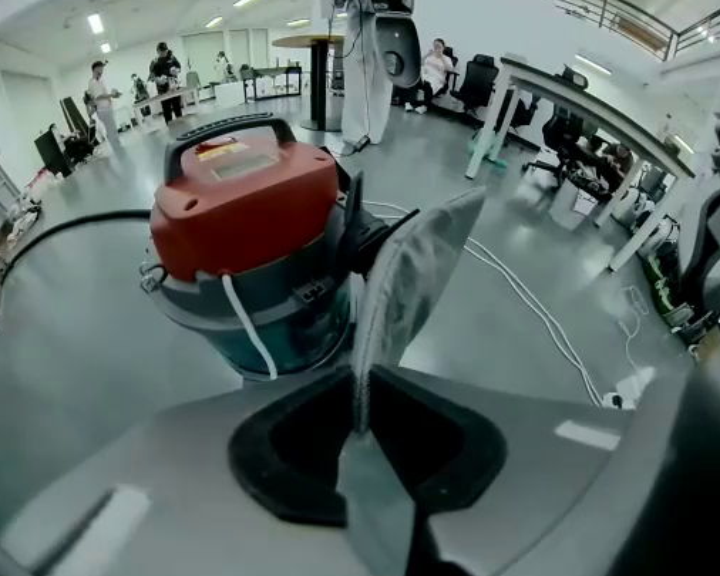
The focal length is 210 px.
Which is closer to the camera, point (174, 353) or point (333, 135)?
point (174, 353)

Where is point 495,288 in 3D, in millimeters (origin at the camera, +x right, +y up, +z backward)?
(459, -6, -660)

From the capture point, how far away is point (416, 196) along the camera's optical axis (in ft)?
3.05

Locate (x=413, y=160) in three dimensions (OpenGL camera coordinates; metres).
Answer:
(0.343, 0.809, -1.203)

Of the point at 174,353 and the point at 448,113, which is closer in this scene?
the point at 174,353

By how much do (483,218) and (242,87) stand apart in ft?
12.54

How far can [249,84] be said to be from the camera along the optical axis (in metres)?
2.15

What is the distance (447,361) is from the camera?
0.51m

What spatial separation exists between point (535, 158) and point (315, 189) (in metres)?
3.06

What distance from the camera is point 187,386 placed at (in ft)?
1.30

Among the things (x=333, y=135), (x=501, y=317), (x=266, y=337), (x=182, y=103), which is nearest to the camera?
(x=266, y=337)

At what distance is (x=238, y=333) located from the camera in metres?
0.21

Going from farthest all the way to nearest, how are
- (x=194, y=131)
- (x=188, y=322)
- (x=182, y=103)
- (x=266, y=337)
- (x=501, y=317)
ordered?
(x=182, y=103), (x=501, y=317), (x=266, y=337), (x=188, y=322), (x=194, y=131)

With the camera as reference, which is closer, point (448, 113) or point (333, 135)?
point (333, 135)

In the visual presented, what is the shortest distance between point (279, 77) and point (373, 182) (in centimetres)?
315.7

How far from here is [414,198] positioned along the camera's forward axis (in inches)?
36.23

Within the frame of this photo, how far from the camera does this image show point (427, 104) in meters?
2.19

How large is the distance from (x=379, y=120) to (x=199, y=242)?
1.48 m

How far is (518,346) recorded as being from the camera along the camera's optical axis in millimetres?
543

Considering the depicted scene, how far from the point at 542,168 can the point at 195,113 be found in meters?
4.26

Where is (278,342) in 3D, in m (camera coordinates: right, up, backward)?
(-0.104, -0.070, -0.263)

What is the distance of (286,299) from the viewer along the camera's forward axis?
213 millimetres

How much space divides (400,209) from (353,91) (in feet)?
2.92
